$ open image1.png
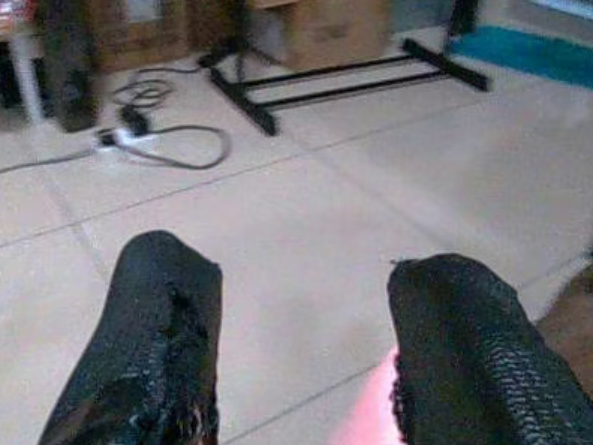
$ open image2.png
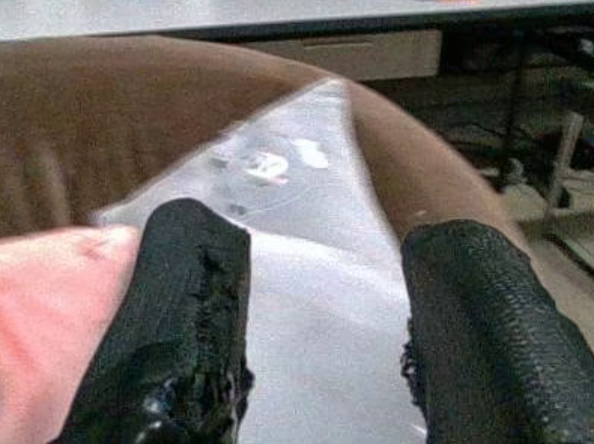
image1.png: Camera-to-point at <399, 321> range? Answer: about 9.4 cm
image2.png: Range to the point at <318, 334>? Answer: about 35.2 cm
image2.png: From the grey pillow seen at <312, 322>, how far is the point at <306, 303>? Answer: about 1.2 cm
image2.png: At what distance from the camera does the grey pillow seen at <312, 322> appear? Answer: about 35.6 cm
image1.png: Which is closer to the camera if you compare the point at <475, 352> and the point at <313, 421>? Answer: the point at <475, 352>
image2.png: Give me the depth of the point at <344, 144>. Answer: about 54.2 cm
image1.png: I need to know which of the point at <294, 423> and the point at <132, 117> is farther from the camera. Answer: the point at <132, 117>
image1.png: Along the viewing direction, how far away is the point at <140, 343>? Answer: about 6.5 cm
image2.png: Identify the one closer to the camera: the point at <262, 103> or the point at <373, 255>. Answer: the point at <373, 255>
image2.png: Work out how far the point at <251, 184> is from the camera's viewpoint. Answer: about 50.9 cm
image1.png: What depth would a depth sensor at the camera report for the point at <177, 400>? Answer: about 6.2 cm
